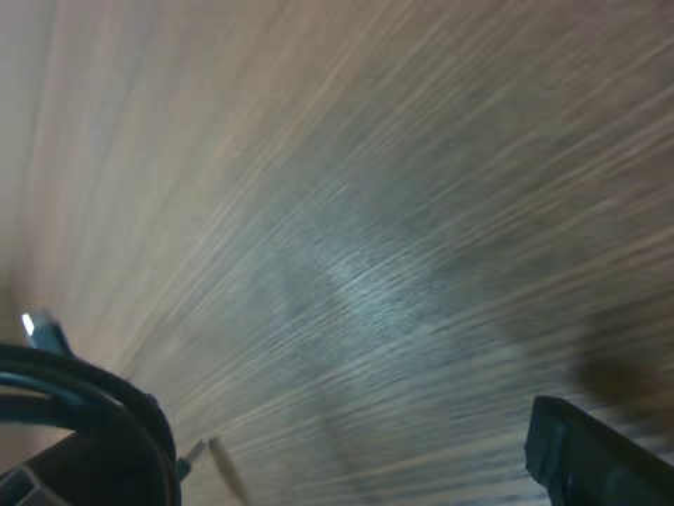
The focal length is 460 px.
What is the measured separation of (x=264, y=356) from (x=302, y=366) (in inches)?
1.09

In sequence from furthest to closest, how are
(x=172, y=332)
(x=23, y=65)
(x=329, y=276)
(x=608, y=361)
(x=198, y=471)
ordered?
(x=23, y=65) > (x=172, y=332) > (x=198, y=471) > (x=329, y=276) > (x=608, y=361)

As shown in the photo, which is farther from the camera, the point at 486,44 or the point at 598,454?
the point at 486,44

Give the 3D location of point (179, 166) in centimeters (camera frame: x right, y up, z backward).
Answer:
(-9.0, 4.9, -26.4)

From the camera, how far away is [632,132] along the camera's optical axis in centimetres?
9.1

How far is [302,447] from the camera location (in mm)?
185

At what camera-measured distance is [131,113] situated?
12.68 inches

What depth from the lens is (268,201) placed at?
0.20 metres

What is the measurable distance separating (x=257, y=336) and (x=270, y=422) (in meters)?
0.04

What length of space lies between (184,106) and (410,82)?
16.4cm

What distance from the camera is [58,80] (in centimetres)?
48.8

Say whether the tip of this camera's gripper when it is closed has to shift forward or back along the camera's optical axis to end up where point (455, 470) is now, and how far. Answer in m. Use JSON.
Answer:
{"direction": "forward", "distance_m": 0.034}

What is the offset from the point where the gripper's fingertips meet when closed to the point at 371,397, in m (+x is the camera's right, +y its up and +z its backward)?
(0.008, -0.014, -0.059)

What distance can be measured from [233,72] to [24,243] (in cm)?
66.9

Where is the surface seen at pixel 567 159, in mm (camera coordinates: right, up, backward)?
(53, 21, -101)

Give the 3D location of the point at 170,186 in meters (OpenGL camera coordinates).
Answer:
(-0.098, 0.040, -0.274)

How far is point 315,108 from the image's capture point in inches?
6.65

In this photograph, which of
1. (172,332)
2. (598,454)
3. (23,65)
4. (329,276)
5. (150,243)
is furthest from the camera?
(23,65)

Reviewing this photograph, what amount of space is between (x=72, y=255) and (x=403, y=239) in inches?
17.50

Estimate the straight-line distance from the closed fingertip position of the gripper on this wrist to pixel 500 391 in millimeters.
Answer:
45

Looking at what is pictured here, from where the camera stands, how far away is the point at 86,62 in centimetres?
40.4

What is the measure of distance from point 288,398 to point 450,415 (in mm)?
82

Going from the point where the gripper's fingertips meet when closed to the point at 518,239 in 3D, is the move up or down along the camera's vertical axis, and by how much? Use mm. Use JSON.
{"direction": "up", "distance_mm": 38}

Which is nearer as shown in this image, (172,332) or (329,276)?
(329,276)

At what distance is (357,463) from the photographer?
6.30 inches

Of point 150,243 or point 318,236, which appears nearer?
point 318,236

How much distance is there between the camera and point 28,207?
67.7 cm
